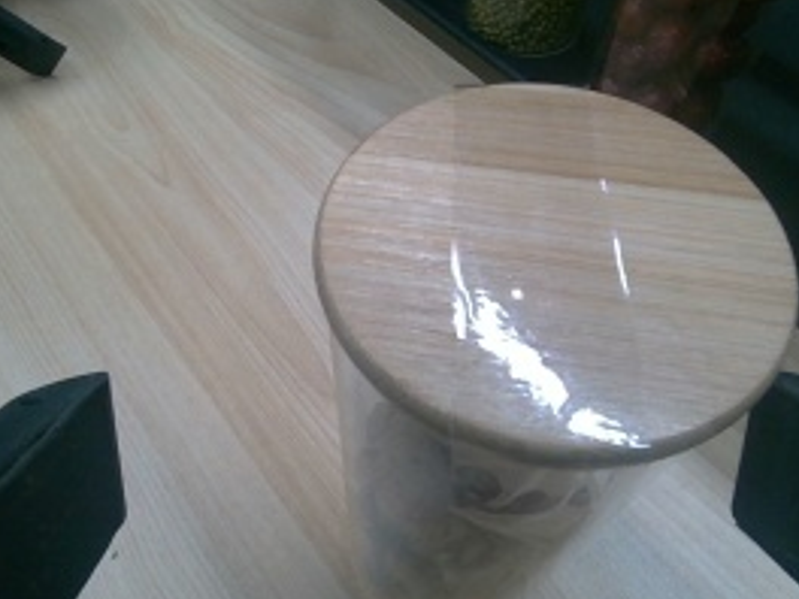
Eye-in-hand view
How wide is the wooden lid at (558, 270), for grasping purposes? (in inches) 2.7 in
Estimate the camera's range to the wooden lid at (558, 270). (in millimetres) 98 mm
